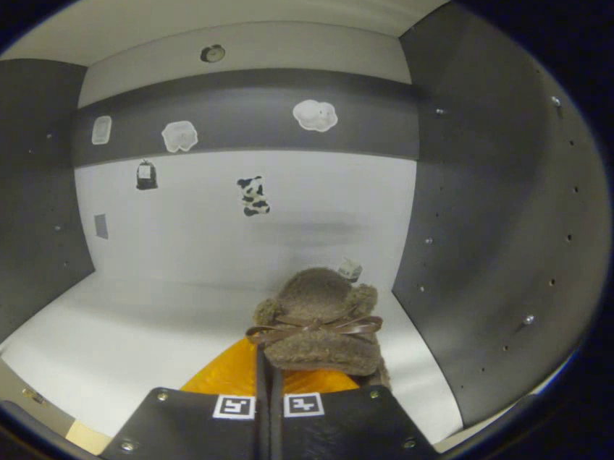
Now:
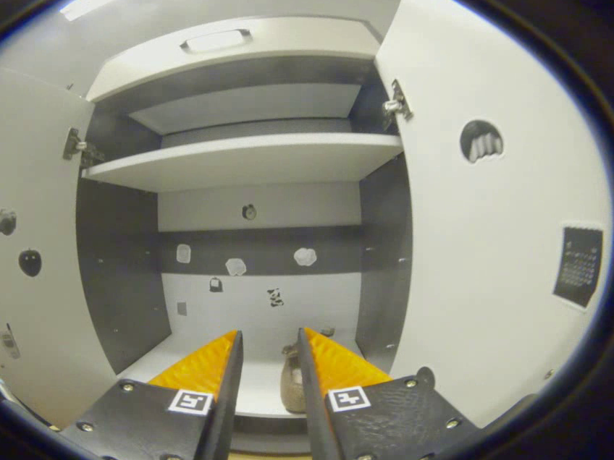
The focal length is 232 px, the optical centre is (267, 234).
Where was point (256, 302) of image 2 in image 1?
[218, 206]
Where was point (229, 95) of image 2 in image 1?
out of view
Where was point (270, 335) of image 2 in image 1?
[247, 273]
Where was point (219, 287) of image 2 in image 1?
[151, 179]
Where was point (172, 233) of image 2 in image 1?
[93, 105]
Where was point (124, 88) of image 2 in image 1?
out of view
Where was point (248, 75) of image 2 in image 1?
out of view
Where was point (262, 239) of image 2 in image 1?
[232, 85]
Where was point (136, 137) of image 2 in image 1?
out of view
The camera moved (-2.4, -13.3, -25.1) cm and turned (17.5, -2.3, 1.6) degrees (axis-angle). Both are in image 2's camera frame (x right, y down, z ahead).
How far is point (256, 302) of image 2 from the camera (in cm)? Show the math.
Match in image 1: (218, 206)
Lens distortion: too large to triangulate
Estimated depth ~ 52.8 cm
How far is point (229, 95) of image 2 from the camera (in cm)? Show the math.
Match in image 1: out of view, so can't triangulate
Estimated depth ~ 35.7 cm
